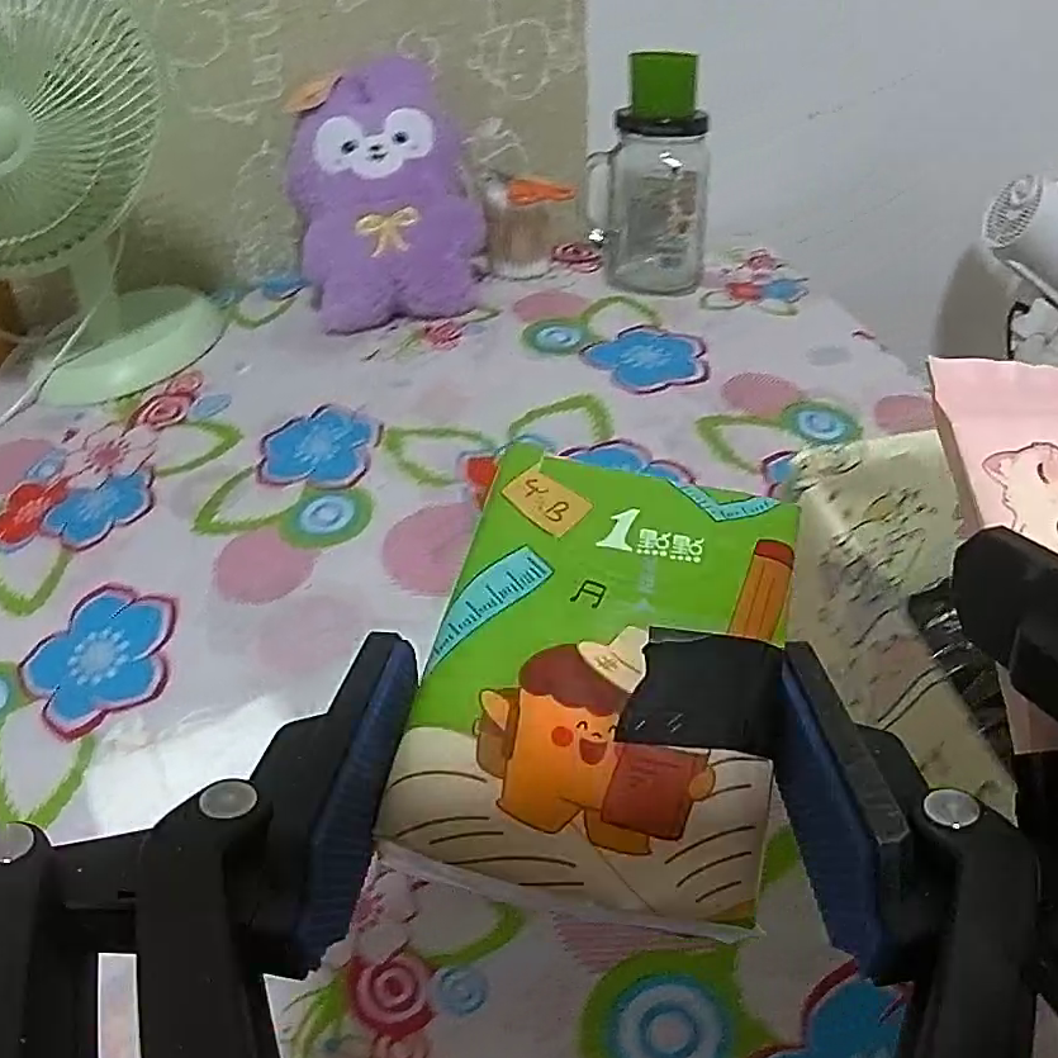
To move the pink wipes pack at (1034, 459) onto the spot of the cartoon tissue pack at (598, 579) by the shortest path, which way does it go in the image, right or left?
Left.
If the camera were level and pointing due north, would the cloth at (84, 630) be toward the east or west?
West.
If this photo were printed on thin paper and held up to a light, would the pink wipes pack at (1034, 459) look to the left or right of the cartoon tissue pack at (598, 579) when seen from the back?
Left.
